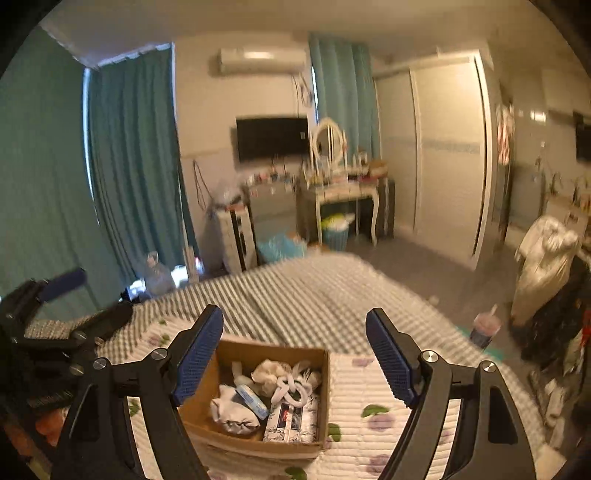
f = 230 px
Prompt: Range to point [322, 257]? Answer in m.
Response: 0.84 m

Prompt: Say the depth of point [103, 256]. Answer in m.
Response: 1.52 m

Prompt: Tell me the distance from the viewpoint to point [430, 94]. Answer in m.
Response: 1.55 m

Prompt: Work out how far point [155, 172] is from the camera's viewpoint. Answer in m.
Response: 1.76 m

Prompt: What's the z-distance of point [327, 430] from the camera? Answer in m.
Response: 0.23 m

